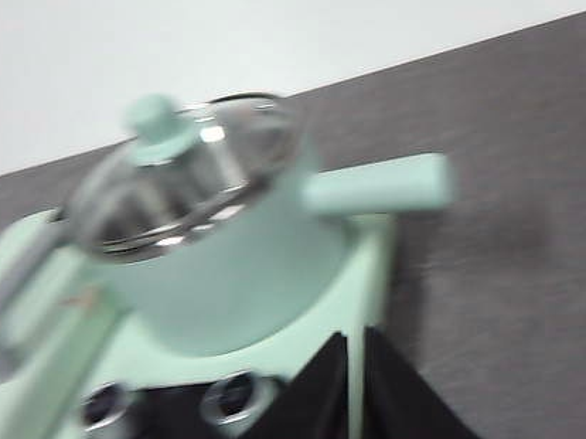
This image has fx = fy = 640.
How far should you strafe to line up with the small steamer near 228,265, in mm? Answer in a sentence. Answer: Seen from the wrist camera, the small steamer near 228,265 is offset from the fingertips by 69 mm to the left.
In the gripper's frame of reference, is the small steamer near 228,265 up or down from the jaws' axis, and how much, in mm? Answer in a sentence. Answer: The TCP, moving up or down in the gripper's frame to center on the small steamer near 228,265, needs to go 89 mm down.
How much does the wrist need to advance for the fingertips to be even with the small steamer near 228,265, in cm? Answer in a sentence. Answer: The axial distance from the jaws to the small steamer near 228,265 is 20.9 cm.
